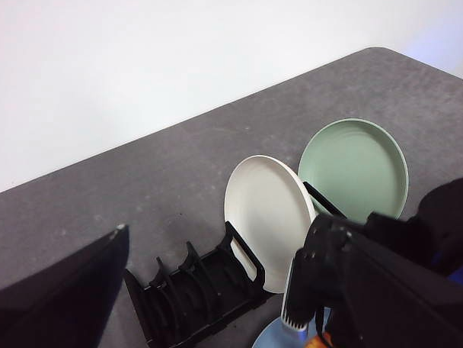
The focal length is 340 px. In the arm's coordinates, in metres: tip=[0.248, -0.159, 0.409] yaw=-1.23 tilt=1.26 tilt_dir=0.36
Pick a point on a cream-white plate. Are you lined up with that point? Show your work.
Cream-white plate: at (266, 211)
Spot straight below the gripper: below the image
Offset right in the image ≈ 0.031 m
Offset up in the image ≈ 0.289 m
Image right, in the arm's axes = (cos(yaw), sin(yaw)) = (cos(-1.23), sin(-1.23)) = (0.334, -0.942)
Image up, in the arm's axes = (-sin(yaw), cos(yaw)) = (0.942, 0.334)
Move = offset right × image right + offset up × image up = 0.031 × (0.334, -0.942) + 0.289 × (0.942, 0.334) = (0.283, 0.067) m
Target = tip + move = (0.248, -0.159) + (0.283, 0.067) = (0.531, -0.092) m
Distance to move = √(0.283² + 0.067²) = 0.291 m
Lined up (within 0.02 m)? 0.291 ≥ 0.02, so no
